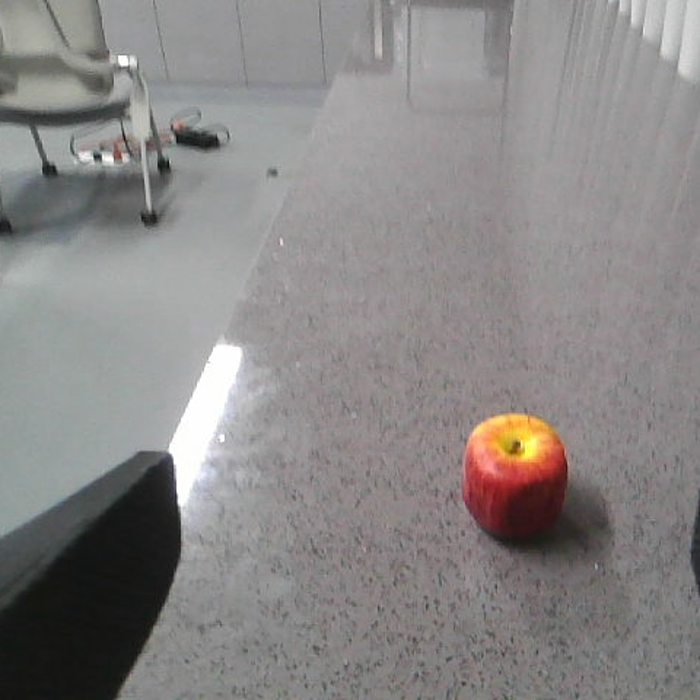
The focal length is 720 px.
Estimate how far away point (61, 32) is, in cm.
227.8
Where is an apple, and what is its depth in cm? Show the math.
Position in the image: (515, 455)
Endpoints: (514, 414), (514, 537)
Span in pixels = 537 - 414 = 123 px
Real span ≈ 7.5 cm
Depth = focal length · real span / span in pixels = 720 · 7.5 / 123 = 43.9 cm
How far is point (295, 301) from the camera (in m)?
0.702
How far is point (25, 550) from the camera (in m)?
0.086
